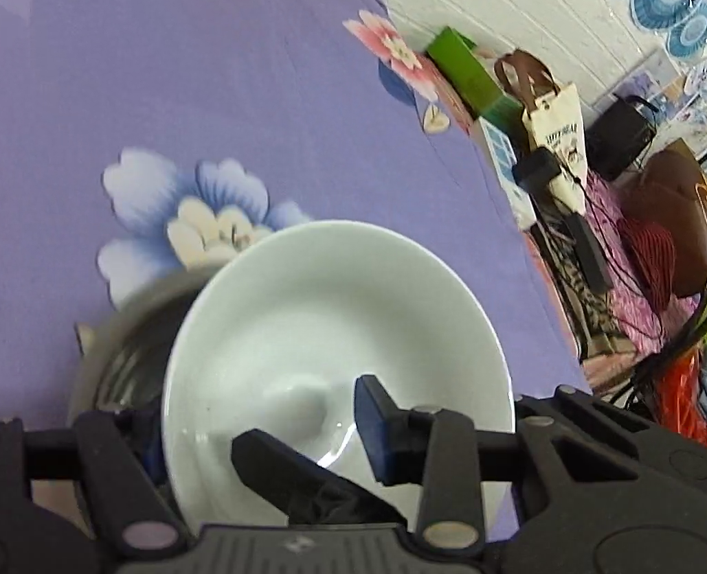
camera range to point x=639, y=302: 0.962 m
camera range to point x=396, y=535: 0.063 m
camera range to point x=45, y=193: 0.203 m
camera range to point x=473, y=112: 0.841 m
